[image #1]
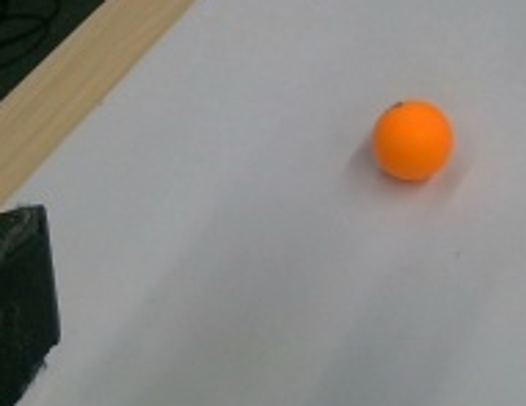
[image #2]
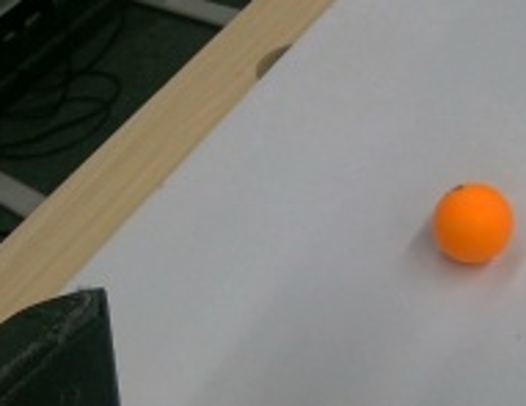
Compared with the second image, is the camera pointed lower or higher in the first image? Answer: lower
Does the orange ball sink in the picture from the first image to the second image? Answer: yes
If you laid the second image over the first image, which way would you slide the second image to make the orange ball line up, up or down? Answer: up
